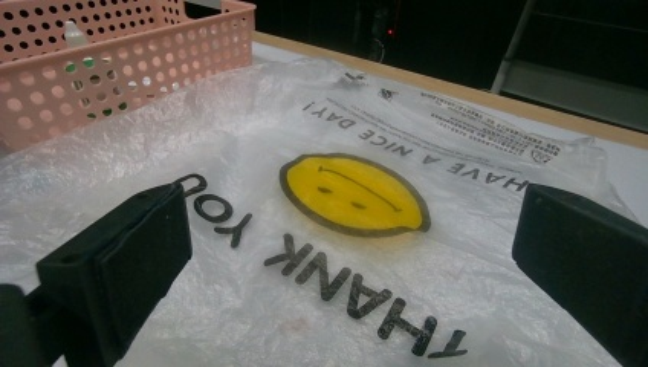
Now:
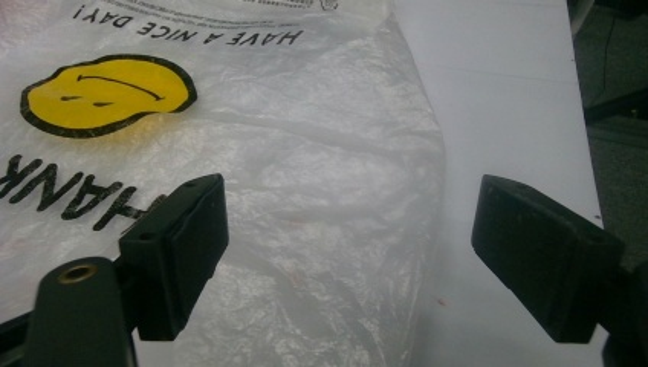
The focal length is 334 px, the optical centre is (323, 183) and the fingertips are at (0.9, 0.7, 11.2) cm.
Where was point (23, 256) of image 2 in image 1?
[318, 344]
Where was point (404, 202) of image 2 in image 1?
out of view
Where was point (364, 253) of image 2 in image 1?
out of view
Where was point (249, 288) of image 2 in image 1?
out of view
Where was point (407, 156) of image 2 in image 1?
out of view
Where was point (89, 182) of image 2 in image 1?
[358, 282]
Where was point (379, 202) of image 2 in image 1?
out of view
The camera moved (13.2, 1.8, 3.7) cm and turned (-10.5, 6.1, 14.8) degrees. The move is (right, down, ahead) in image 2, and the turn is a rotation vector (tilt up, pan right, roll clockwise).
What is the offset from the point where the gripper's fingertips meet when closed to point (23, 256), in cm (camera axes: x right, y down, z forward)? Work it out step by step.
Same point in image 1: (318, 344)
Lens distortion: small
With the camera's turn undone = (318, 344) rotated by (10.5, -6.1, -14.8) degrees = (315, 275)
Disparity in x = 315 - 23 = 292 px
Pixels from centre = 315 - 323 = -8 px
Depth = (focal length * move right - pixels from centre * move ahead) / disparity = (334 * 13.2 - (-8) * 3.7) / 292 = (4408.8 - (-29.6)) / 292 = 4438.4 / 292 = 15.2 cm
Right of the camera = (x - centre x) * depth / focal length = (23 - 323) * 15.2 / 334 = -13.7 cm
Down from the camera = (y - centre y) * depth / focal length = (256 - 183) * 15.2 / 334 = 3.3 cm
Offset = (right, down, depth) - fingertips = (-13.7, 3.3, 15.2) - (0.9, 0.7, 11.2) = (-14.6, 2.6, 4.0) cm
Would the fingertips close on that exact spot? no
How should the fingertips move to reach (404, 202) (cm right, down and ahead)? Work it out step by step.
Same point in image 1: out of view, so can't triangulate
Depth: about 15.1 cm
Right of the camera = (x - centre x) * depth / focal length = (404 - 323) * 15.1 / 334 = 3.7 cm
Down from the camera = (y - centre y) * depth / focal length = (202 - 183) * 15.1 / 334 = 0.9 cm
Offset = (right, down, depth) - fingertips = (3.7, 0.9, 15.1) - (0.9, 0.7, 11.2) = (2.8, 0.2, 3.9) cm
Would the fingertips close on that exact spot? no
